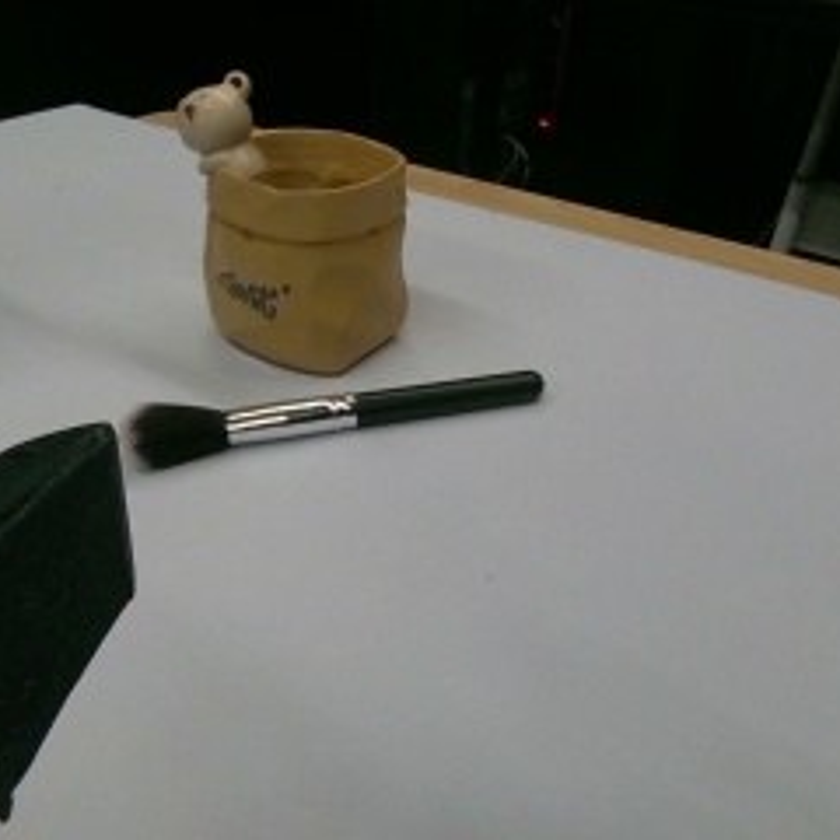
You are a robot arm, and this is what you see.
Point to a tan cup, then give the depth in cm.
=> (306,246), 27 cm
